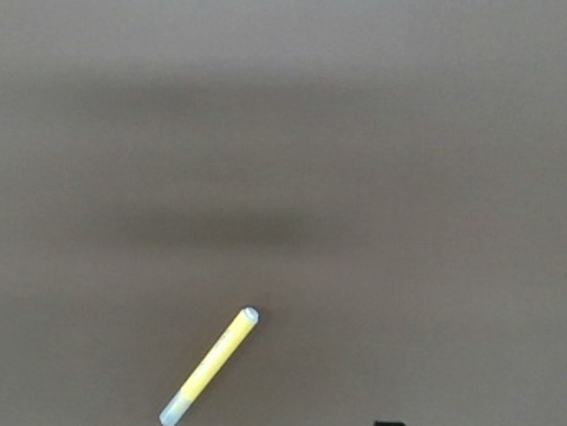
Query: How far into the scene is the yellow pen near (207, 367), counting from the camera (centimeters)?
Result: approx. 52.7 cm
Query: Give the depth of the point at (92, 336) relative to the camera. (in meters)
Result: approx. 0.522 m
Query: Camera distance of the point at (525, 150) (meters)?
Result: approx. 0.484 m
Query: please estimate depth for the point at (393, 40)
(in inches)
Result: approx. 17.7 in
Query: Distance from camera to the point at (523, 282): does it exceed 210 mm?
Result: yes
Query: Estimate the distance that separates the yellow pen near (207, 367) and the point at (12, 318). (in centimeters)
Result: approx. 16.7 cm
